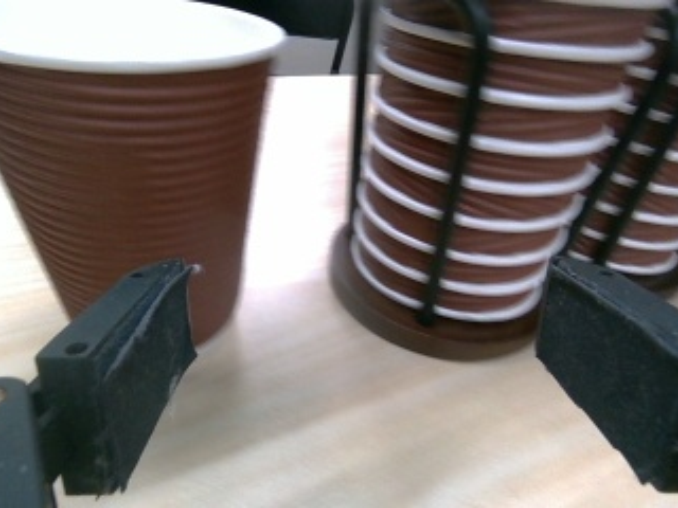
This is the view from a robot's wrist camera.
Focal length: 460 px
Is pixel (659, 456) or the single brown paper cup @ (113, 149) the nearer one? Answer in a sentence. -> From the camera's viewpoint, the closer of pixel (659, 456) and the single brown paper cup @ (113, 149) is pixel (659, 456).
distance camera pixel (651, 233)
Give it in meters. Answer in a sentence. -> From where the picture was taken, pixel (651, 233) is about 0.219 meters away.
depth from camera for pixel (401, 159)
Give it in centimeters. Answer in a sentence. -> The estimated depth of pixel (401, 159) from the camera is 16.5 centimeters.
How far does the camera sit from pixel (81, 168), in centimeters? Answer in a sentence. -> Pixel (81, 168) is at a depth of 11.6 centimeters.
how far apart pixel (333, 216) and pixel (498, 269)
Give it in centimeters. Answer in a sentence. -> The Euclidean distance from pixel (333, 216) to pixel (498, 269) measures 11.9 centimeters.
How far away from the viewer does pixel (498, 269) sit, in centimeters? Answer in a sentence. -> In this image, the depth of pixel (498, 269) is roughly 17.4 centimeters.
